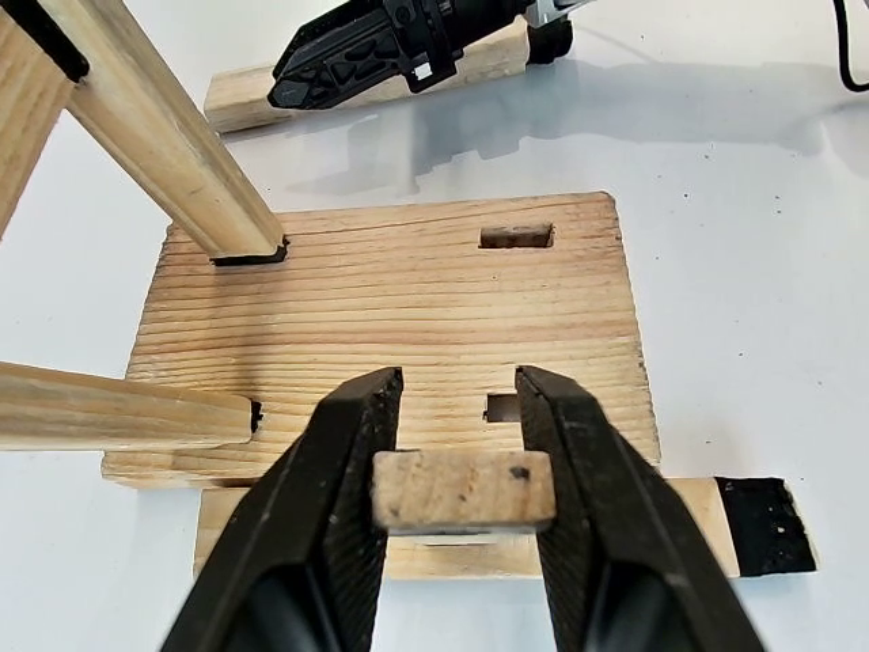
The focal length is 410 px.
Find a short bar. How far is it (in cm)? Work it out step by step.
Location: (460, 491)
Edge pixels: (462, 451), (464, 533)
Apparent size = √((464 − 462)² + (533 − 451)²) = 82 px
Physical size ≈ 1.3 cm
Depth = focal length × physical size ÷ apparent size = 410 × 1.3 ÷ 82 = 6.5 cm
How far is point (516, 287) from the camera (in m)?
0.175
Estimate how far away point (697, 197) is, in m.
0.223
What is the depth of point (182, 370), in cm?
17.5
